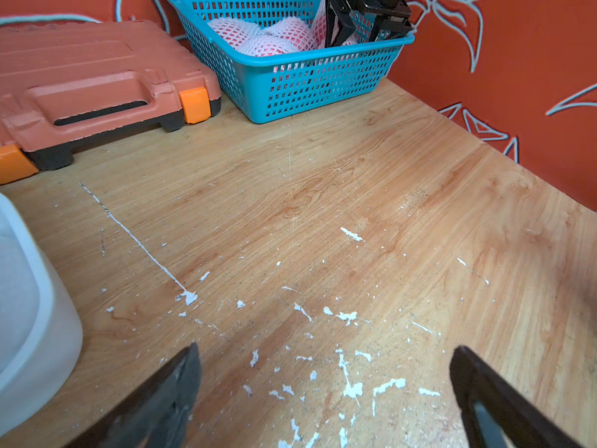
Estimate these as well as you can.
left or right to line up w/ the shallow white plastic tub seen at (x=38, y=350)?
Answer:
left
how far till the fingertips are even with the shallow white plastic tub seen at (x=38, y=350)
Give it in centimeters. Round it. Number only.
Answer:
3
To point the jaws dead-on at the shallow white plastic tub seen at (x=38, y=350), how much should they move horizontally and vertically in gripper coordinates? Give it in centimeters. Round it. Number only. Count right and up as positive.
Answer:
(-15, -3)
